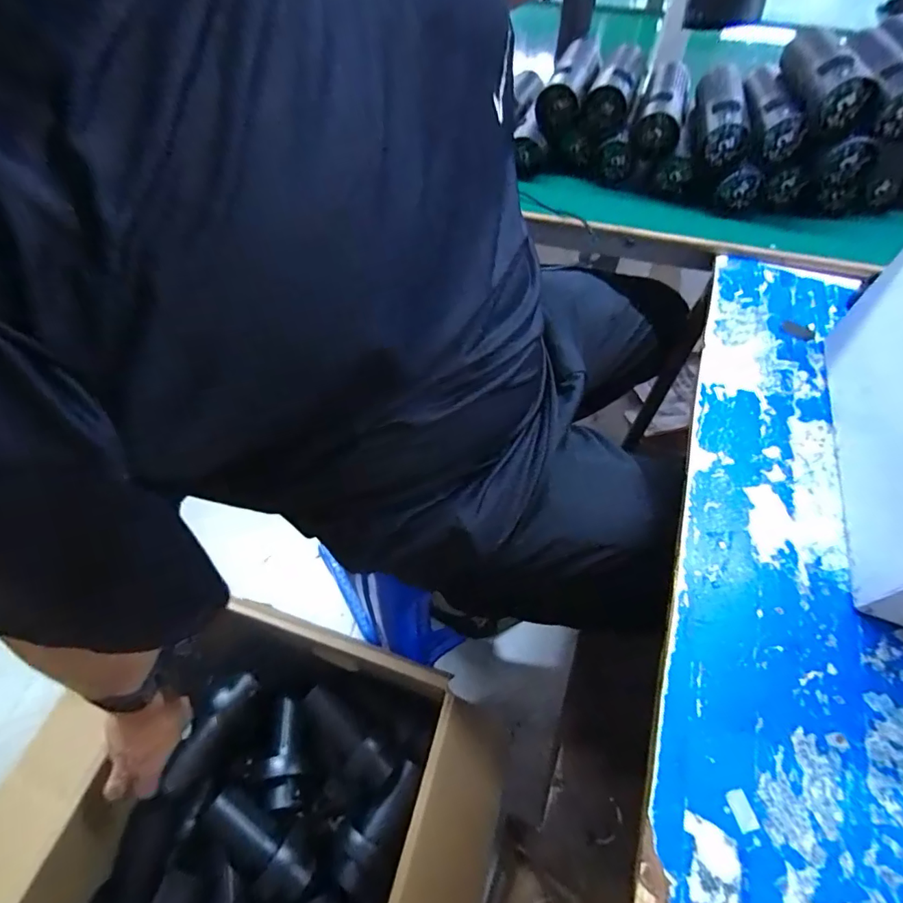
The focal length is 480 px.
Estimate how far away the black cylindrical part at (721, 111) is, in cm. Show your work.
Edge pixels: (718, 65), (723, 169)
True span ≈ 12.8 cm
Span in pixels = √((723 − 718)² + (169 − 65)²) = 104 px
Depth = focal length × true span ÷ span in pixels = 480 × 12.8 ÷ 104 = 59.1 cm
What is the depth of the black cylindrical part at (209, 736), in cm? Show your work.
Edge pixels: (250, 673), (166, 797)
True span ≈ 21.4 cm
Span in pixels = √((250 − 166)² + (797 − 673)²) = 150 px
Depth = focal length × true span ÷ span in pixels = 480 × 21.4 ÷ 150 = 68.5 cm
